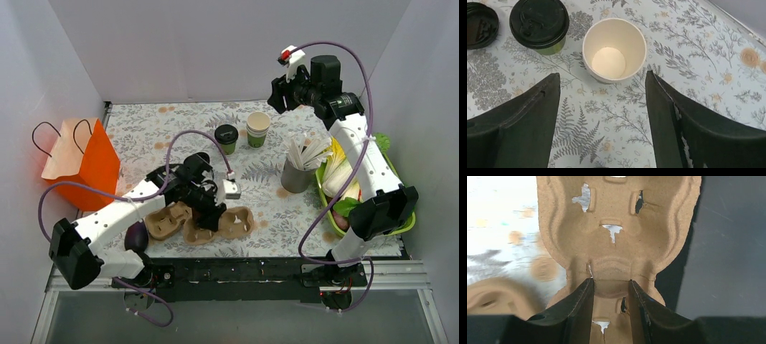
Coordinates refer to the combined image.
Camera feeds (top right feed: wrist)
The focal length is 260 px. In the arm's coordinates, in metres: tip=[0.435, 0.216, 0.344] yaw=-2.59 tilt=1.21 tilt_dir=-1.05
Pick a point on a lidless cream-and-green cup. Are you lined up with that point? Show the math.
Lidless cream-and-green cup: at (613, 50)
Where the gripper would land, going straight down: (591, 116)
Gap right in the image ≈ 0.038 m
Gap up in the image ≈ 0.113 m
Image right, in the arm's axes = (cos(yaw), sin(yaw)) = (cos(-2.59), sin(-2.59)) = (-0.852, -0.524)
Image up, in the arm's axes = (-sin(yaw), cos(yaw)) = (0.524, -0.852)
Move = gap right × image right + gap up × image up = 0.038 × (-0.852, -0.524) + 0.113 × (0.524, -0.852) = (0.027, -0.116) m
Goal = tip + move = (0.435, 0.216) + (0.027, -0.116) = (0.462, 0.100) m
Length of the move = √(0.027² + (-0.116)²) = 0.119 m
Lined up (within 0.02 m)? 0.119 ≥ 0.02, so no
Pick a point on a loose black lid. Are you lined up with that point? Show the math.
Loose black lid: at (471, 25)
Where the gripper would land, going straight down: (591, 116)
Gap right in the image ≈ -0.226 m
Gap up in the image ≈ 0.160 m
Image right, in the arm's axes = (cos(yaw), sin(yaw)) = (cos(-2.59), sin(-2.59)) = (-0.852, -0.524)
Image up, in the arm's axes = (-sin(yaw), cos(yaw)) = (0.524, -0.852)
Move = gap right × image right + gap up × image up = -0.226 × (-0.852, -0.524) + 0.160 × (0.524, -0.852) = (0.276, -0.018) m
Goal = tip + move = (0.435, 0.216) + (0.276, -0.018) = (0.711, 0.198) m
Length of the move = √(0.276² + (-0.018)²) = 0.277 m
Lined up (within 0.02 m)? 0.277 ≥ 0.02, so no
